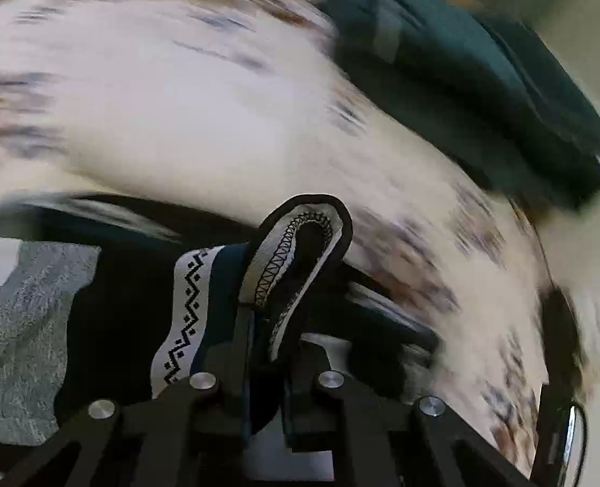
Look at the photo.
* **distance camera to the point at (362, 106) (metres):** 0.58
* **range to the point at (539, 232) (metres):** 0.89
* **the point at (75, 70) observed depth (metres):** 0.31
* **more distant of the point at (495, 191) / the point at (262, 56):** point at (495, 191)
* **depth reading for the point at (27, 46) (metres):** 0.29
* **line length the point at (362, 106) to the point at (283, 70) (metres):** 0.17
